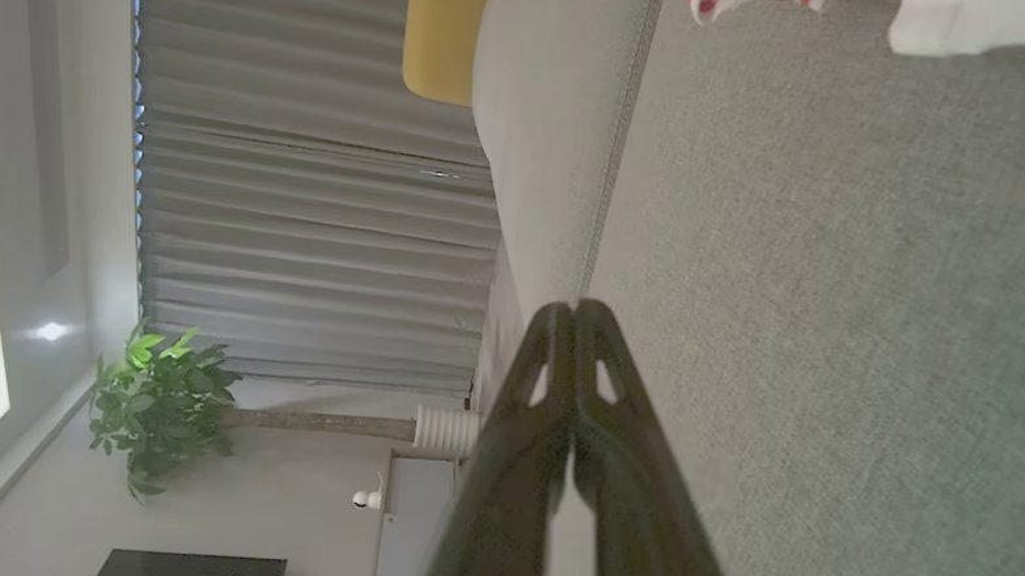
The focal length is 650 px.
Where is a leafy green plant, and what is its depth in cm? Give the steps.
Location: (161, 403)
Edges: (159, 491), (166, 344)
Apparent span = √((166 - 159)² + (491 - 344)²) = 147 px
Actual span ≈ 71.9 cm
Depth = focal length × actual span / apparent span = 650 × 71.9 / 147 = 317.9 cm
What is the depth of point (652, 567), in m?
0.06
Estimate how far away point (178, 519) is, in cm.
294.9
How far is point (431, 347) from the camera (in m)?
4.18
